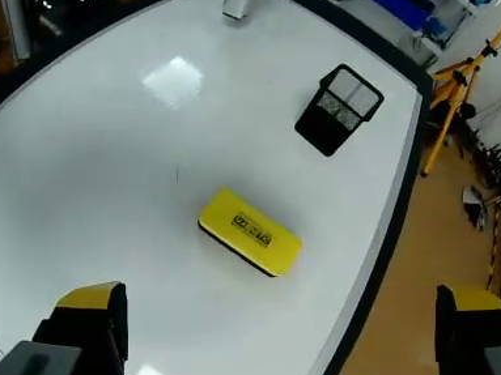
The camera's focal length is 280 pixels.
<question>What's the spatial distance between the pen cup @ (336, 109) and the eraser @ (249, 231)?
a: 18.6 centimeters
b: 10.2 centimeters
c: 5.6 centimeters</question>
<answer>a</answer>
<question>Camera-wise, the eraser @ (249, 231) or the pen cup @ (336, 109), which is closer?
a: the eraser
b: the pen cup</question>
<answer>a</answer>
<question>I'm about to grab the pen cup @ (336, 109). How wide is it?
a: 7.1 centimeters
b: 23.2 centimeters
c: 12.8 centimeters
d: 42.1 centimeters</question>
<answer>a</answer>
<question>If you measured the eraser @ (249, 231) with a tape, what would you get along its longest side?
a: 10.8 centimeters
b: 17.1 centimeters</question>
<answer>a</answer>
